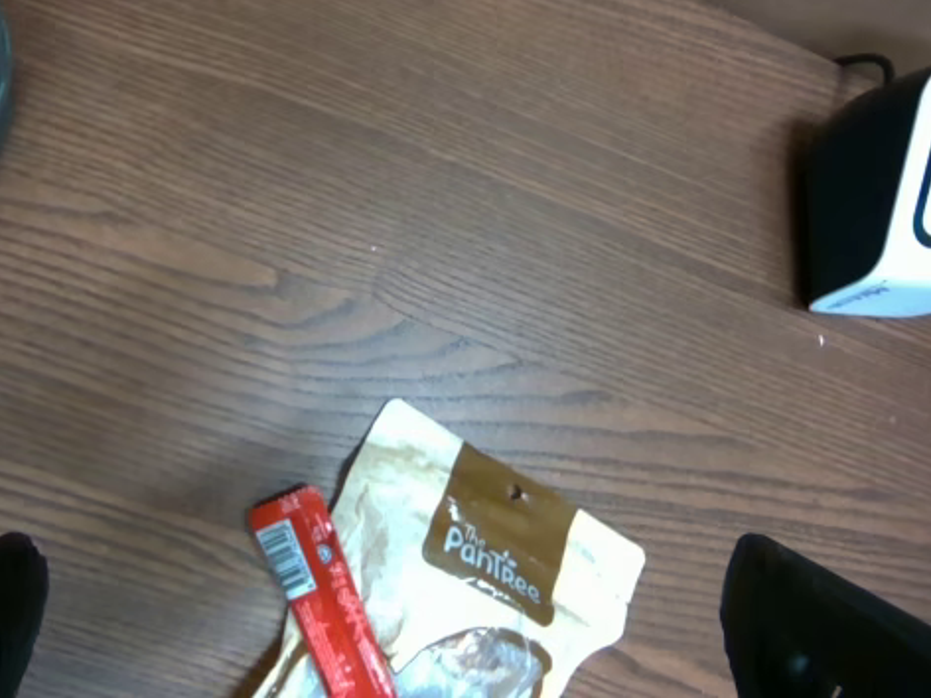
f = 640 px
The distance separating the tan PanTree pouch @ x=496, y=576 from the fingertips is 8.4 in.
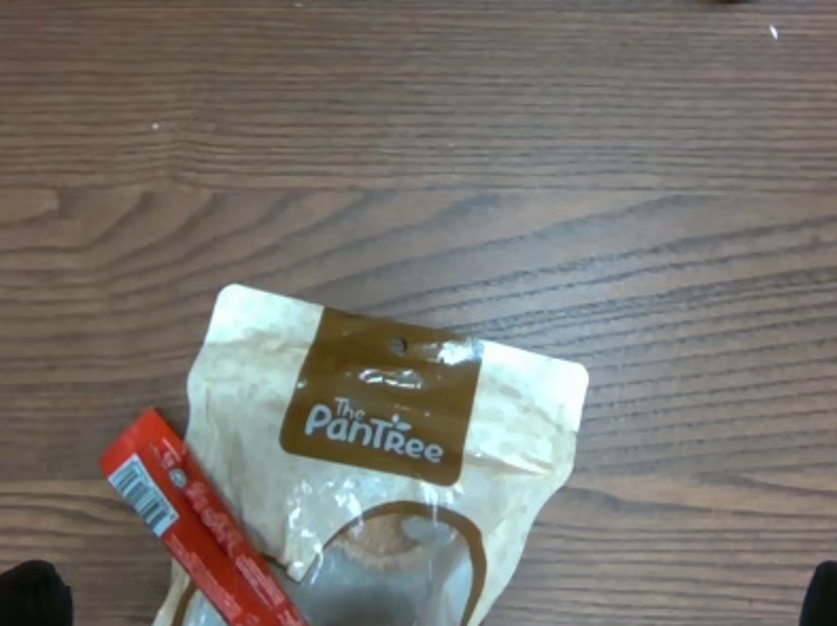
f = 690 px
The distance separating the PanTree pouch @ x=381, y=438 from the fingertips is 6.5 in.
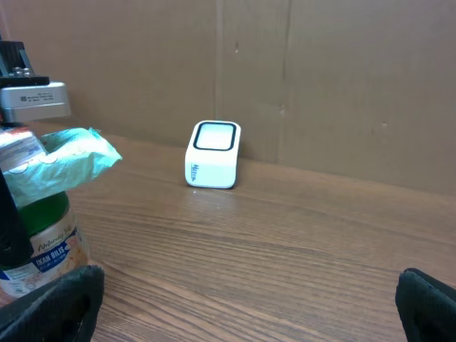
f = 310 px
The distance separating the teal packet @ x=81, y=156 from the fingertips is 7.0 in.
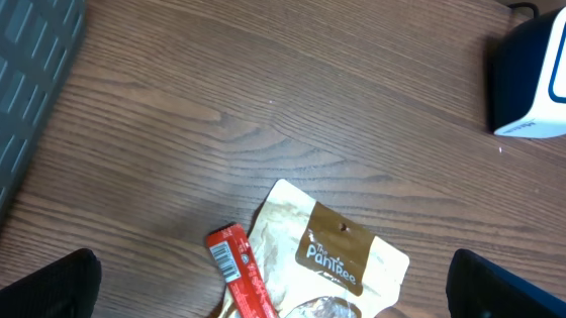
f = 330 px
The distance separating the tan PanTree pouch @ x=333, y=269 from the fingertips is 8.4 in.
